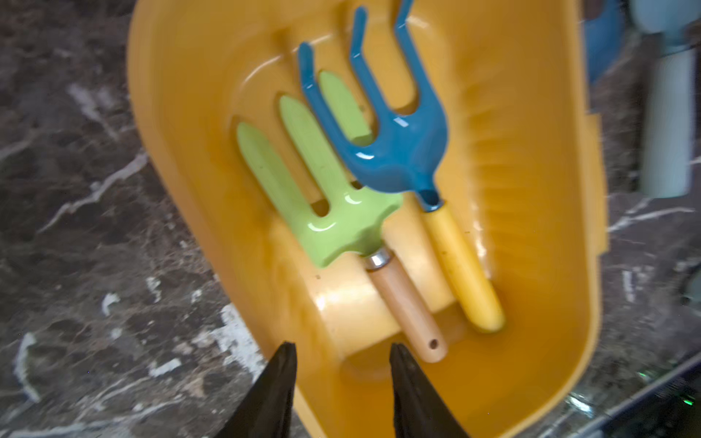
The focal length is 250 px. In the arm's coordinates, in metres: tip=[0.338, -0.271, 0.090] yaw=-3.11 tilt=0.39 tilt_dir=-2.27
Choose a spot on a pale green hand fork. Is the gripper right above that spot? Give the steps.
Pale green hand fork: pixel (349, 230)
Spot straight below the gripper: (314, 281)
Offset right in the picture ≈ 0.021 m
Offset up in the picture ≈ 0.032 m
Picture right, in the arm's axes = (cos(yaw), sin(yaw)) = (cos(-3.11), sin(-3.11)) = (-1.000, -0.032)
Picture up, in the arm's axes = (-sin(yaw), cos(yaw)) = (0.032, -1.000)
Move = offset right × picture right + offset up × picture up = 0.021 × (-1.000, -0.032) + 0.032 × (0.032, -1.000) = (-0.020, -0.033) m
Goal = tip + move = (0.338, -0.271) + (-0.020, -0.033) = (0.318, -0.304) m
Length of the move = √((-0.020)² + (-0.033)²) = 0.039 m
Lined up (within 0.02 m)? 0.039 ≥ 0.02, so no
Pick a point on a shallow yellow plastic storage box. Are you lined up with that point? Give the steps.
Shallow yellow plastic storage box: pixel (305, 307)
Spot straight below the gripper: (314, 281)
Offset right in the picture ≈ -0.007 m
Offset up in the picture ≈ -0.013 m
Picture right, in the arm's axes = (cos(yaw), sin(yaw)) = (cos(-3.11), sin(-3.11)) = (-1.000, -0.032)
Picture up, in the arm's axes = (-sin(yaw), cos(yaw)) = (0.032, -1.000)
Move = offset right × picture right + offset up × picture up = -0.007 × (-1.000, -0.032) + (-0.013) × (0.032, -1.000) = (0.007, 0.013) m
Goal = tip + move = (0.338, -0.271) + (0.007, 0.013) = (0.345, -0.258) m
Length of the move = √(0.007² + 0.013²) = 0.015 m
Lined up (within 0.02 m)? 0.015 < 0.02, so yes
